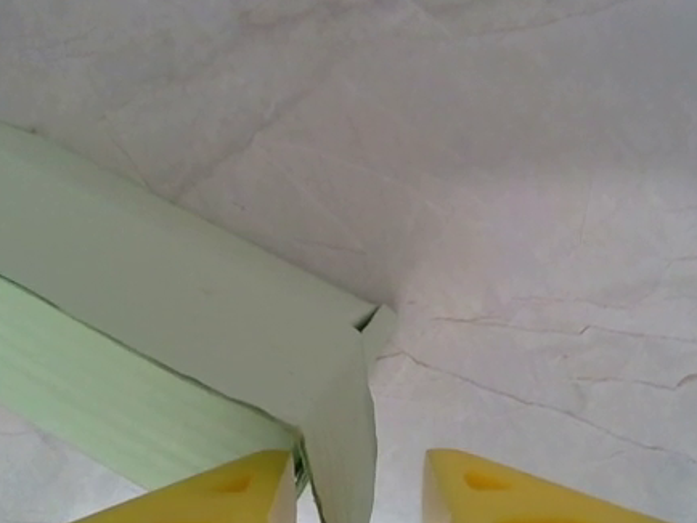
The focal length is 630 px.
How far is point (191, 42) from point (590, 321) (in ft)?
0.550

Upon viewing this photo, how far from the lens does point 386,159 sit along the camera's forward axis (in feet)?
0.705

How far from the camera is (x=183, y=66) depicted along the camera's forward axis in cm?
22.2

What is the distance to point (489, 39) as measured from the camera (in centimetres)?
21.0

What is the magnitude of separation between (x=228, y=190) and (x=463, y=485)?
163 mm

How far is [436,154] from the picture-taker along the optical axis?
0.699 ft

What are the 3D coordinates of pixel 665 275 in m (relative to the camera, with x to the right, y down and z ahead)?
(0.104, 0.004, 0.206)

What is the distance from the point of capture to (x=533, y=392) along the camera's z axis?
21.2 cm

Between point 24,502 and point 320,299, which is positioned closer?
point 320,299

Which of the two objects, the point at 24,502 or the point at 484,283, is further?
the point at 24,502

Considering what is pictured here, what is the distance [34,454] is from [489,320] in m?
0.172

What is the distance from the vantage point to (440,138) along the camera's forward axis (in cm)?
21.3

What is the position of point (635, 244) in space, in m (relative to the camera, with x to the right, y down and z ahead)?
(0.094, -0.006, 0.207)

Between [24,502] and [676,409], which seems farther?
[24,502]

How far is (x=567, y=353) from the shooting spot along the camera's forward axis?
0.210 m

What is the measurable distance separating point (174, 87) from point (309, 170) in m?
0.058

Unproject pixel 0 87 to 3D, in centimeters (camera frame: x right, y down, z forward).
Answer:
(-12.9, -6.5, 23.1)

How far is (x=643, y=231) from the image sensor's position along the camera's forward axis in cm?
20.6

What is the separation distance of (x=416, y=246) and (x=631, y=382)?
8.4 cm

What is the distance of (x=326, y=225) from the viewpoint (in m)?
0.218
